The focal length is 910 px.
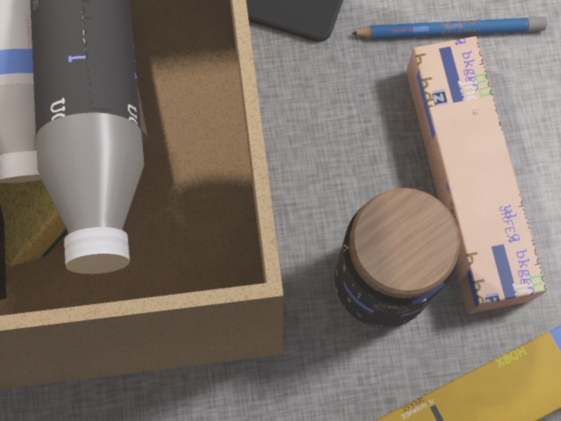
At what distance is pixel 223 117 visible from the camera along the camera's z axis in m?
0.645

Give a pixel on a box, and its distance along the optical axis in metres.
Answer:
(474, 174), 0.596 metres

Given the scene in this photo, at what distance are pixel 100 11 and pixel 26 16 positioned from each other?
5.8cm

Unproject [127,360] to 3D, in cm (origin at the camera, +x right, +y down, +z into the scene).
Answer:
(-9.0, 8.9, 53.6)

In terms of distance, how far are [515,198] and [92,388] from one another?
0.997 ft

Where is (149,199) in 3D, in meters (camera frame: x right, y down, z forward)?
(-0.091, -0.008, 0.629)

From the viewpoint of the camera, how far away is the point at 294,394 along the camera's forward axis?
596 millimetres

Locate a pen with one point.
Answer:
[453, 28]

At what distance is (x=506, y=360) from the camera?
56.4 centimetres

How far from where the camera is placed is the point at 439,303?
613mm

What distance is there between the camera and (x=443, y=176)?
603 millimetres

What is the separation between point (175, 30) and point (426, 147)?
20.1cm

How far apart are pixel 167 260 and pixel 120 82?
0.638 feet

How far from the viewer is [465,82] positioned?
61.3cm

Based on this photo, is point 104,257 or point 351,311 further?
point 351,311

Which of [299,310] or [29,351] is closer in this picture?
[29,351]

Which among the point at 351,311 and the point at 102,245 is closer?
the point at 102,245

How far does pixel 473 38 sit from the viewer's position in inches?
24.48

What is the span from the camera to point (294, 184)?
0.635 m
